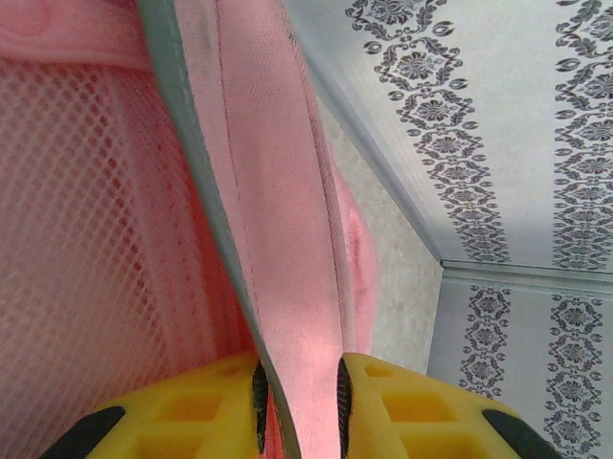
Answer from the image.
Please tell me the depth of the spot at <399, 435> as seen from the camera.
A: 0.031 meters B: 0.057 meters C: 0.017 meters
B

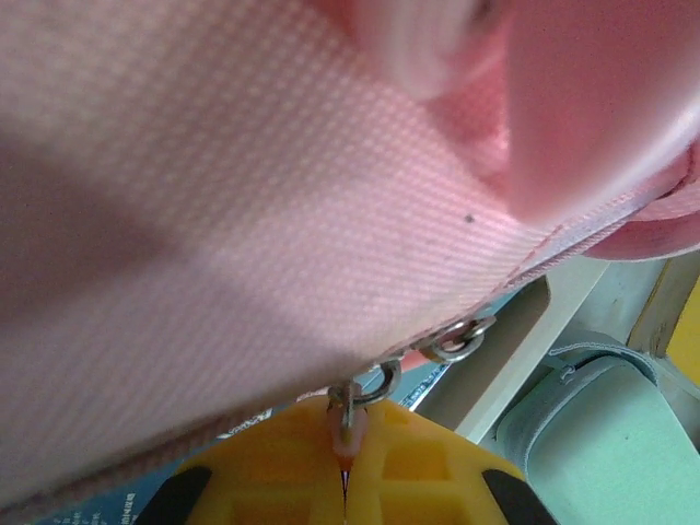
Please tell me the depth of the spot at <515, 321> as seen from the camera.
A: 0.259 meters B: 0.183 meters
B

